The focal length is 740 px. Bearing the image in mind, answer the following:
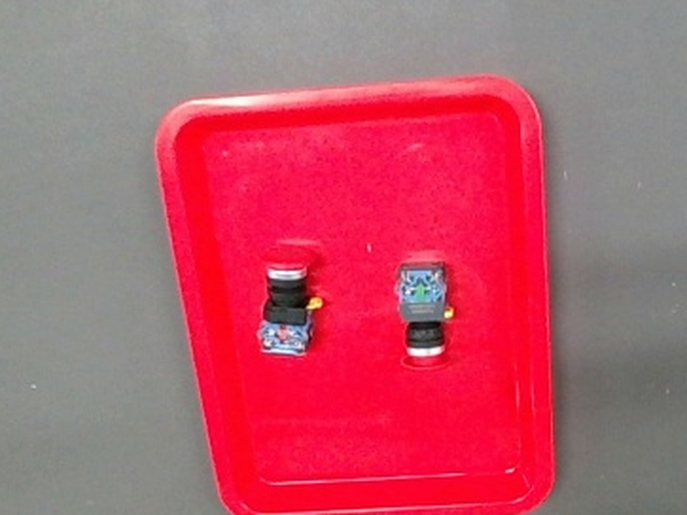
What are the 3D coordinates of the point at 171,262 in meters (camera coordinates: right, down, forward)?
(-0.127, 0.005, 0.579)

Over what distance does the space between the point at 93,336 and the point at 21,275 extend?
0.228 ft

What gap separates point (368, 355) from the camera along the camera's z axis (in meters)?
0.569

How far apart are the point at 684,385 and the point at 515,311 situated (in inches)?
5.76

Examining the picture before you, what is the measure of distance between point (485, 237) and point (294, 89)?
17.2 centimetres

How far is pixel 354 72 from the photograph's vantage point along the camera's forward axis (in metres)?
0.526

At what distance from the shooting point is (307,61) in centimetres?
53.0

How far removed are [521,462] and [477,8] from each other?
1.126 feet

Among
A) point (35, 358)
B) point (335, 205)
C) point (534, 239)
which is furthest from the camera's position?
point (35, 358)

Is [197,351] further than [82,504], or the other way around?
[82,504]

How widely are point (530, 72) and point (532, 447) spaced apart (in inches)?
11.11

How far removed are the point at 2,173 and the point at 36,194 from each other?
0.028 meters

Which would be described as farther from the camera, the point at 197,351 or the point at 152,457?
the point at 152,457

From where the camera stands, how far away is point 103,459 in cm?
62.7

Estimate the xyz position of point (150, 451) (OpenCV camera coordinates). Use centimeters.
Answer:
(-15.6, 16.0, 61.9)

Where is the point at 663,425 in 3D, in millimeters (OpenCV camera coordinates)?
(252, 132, 544)

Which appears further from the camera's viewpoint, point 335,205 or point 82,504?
point 82,504

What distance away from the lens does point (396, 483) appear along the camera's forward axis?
589 mm

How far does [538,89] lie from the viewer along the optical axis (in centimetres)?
50.7

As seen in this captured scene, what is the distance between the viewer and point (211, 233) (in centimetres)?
56.1

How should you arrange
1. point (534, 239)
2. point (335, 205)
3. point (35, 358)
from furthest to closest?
point (35, 358)
point (335, 205)
point (534, 239)

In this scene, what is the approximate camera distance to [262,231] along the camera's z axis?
1.837ft

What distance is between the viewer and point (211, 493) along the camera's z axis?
61.9 cm
